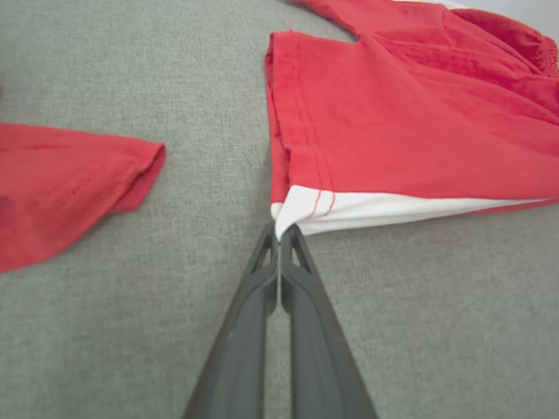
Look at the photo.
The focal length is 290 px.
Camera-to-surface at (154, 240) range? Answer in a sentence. The range from the camera to the surface at (154, 240) is 11.0 cm.
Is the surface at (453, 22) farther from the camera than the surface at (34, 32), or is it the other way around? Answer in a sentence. Comparing how far the surface at (453, 22) and the surface at (34, 32) are from the camera, the farther is the surface at (453, 22).
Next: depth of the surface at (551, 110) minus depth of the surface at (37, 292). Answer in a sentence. The surface at (551, 110) is farther from the camera than the surface at (37, 292) by 13.2 cm.
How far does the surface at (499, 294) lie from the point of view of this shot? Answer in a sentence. The distance between the lens and the surface at (499, 294) is 13.9 cm.
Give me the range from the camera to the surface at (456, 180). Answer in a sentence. The camera sees the surface at (456, 180) at a depth of 15.6 cm.
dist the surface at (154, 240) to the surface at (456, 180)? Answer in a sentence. The actual distance between the surface at (154, 240) and the surface at (456, 180) is close to 15.5 cm.
